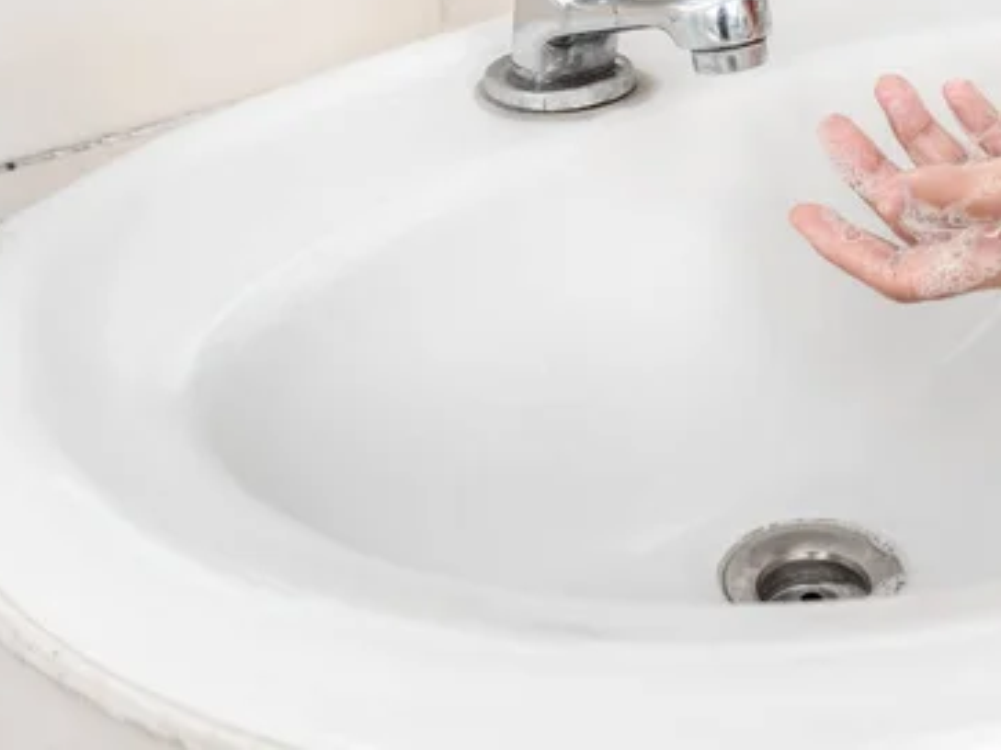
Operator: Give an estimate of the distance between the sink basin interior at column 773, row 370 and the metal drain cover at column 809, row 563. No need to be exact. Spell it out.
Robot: Eight centimetres.
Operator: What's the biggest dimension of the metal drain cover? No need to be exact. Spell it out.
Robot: Six centimetres.
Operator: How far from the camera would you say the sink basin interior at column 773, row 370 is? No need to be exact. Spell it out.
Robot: Ninety-two centimetres.
